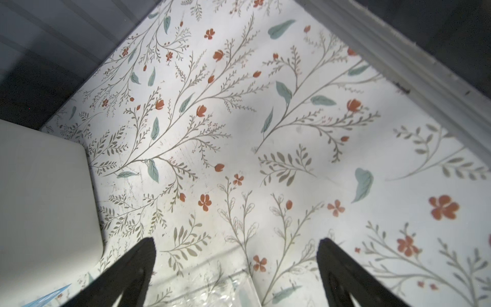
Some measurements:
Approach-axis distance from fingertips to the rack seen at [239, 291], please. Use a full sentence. To be level with the rack seen at [239, 291], the gripper must still advance 2.6 centimetres.
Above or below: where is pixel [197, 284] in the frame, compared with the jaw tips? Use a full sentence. Pixel [197, 284] appears below the jaw tips in the frame.
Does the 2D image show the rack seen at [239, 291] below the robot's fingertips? Yes.
